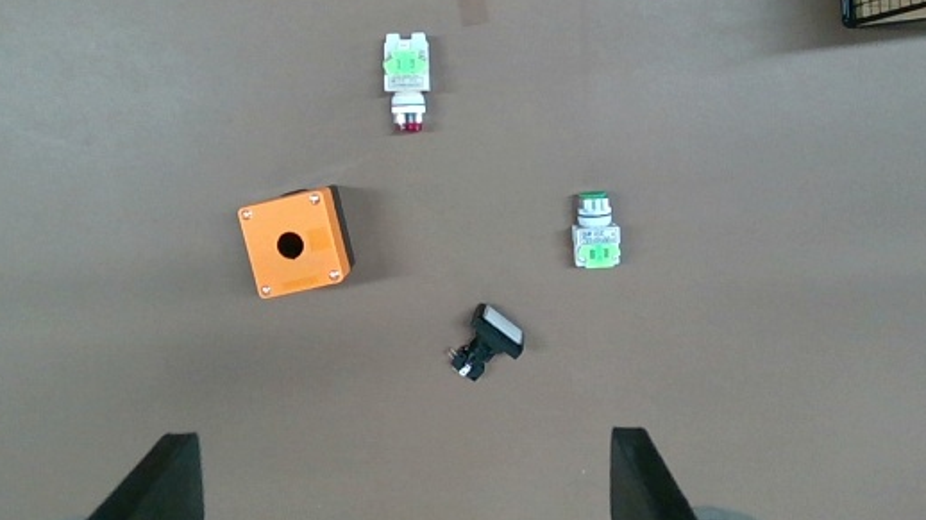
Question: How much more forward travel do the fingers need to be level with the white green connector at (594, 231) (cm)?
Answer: Roughly 42.4 centimeters

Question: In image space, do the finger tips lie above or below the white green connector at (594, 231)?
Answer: Below

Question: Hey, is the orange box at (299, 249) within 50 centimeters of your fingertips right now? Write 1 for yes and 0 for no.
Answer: 1

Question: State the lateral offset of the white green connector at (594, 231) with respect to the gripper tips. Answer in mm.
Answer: 128 millimeters right

